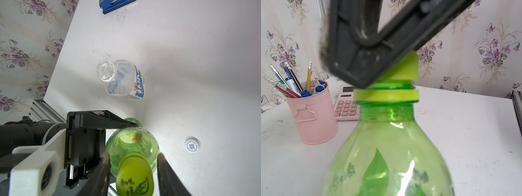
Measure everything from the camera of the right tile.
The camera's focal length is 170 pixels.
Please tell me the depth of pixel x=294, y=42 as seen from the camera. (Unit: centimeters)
65.3 centimeters, roughly.
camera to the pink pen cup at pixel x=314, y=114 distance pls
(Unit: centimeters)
Estimated at 36.3 centimeters.
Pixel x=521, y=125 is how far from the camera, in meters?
Roughly 0.438 meters.
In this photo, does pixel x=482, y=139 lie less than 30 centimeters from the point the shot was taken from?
No.
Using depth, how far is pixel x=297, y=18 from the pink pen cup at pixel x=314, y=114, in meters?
Roughly 0.461 meters.
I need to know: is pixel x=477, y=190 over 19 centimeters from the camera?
Yes.
